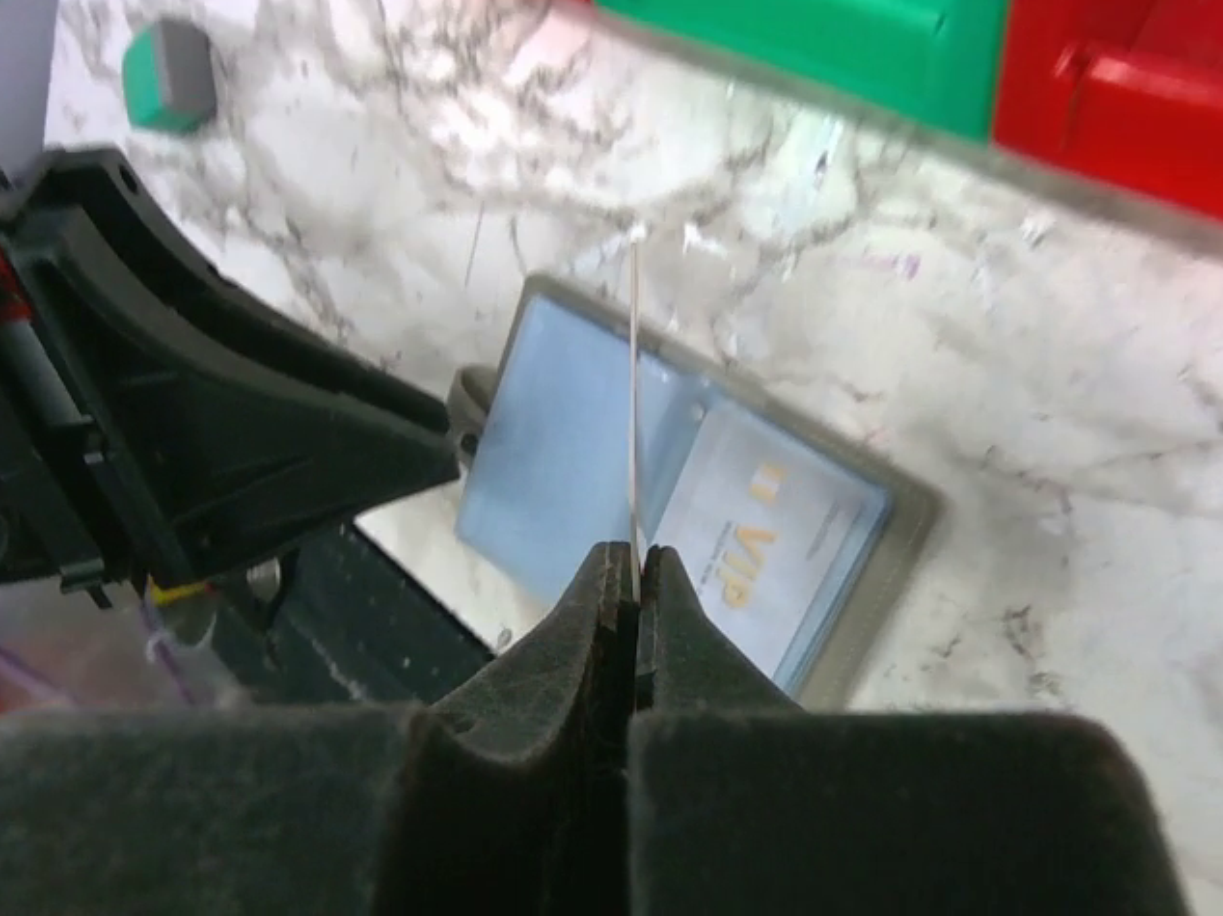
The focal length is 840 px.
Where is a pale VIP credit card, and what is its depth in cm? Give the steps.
Position in the image: (766, 502)
Opposite edges: (674, 492), (823, 581)
Size in the image = √((823 - 674)² + (581 - 492)²) = 174 px
Physical size ≈ 5.3 cm
Distance from the camera = focal length · physical size / size in the image = 840 · 5.3 / 174 = 25.6 cm
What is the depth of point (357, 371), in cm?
25.8
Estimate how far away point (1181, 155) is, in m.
0.152
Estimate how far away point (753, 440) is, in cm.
24.4
